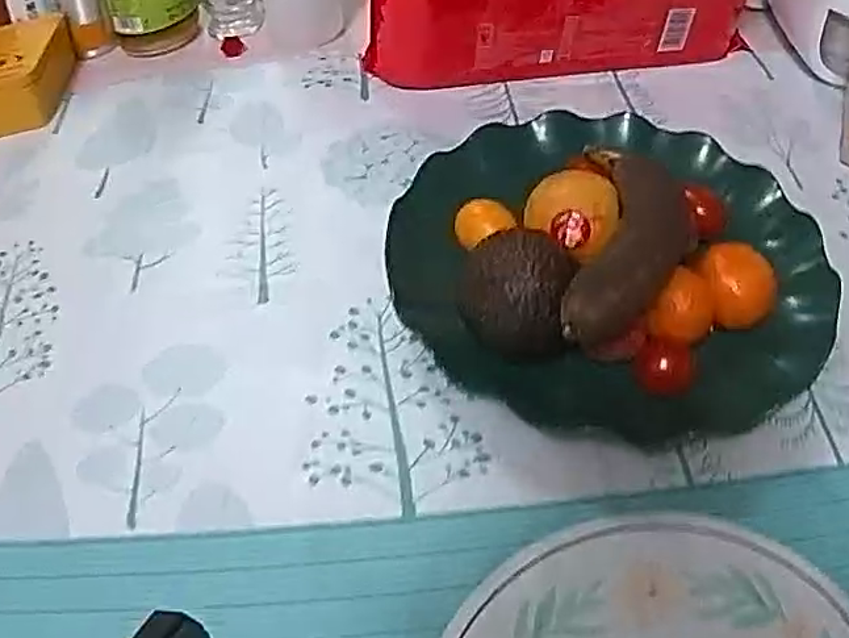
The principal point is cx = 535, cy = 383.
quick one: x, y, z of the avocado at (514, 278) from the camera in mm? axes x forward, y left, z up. (352, 9, 51)
